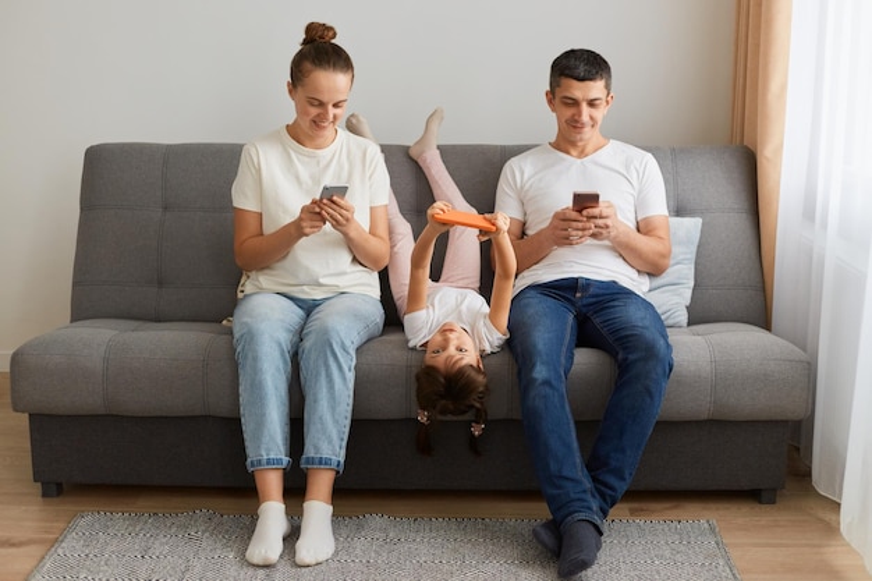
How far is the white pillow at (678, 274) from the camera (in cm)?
307.0
